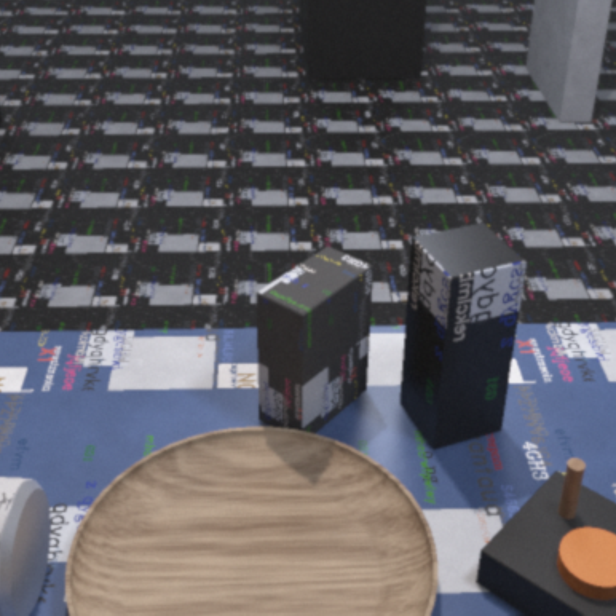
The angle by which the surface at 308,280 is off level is 0°.
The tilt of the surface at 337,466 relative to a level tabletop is 28°.
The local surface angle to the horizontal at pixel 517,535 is 0°.
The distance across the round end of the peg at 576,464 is 0.009m.
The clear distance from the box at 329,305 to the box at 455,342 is 0.023m.
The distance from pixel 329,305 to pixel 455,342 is 0.071m.
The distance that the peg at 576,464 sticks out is 0.033m.
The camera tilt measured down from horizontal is 35°.
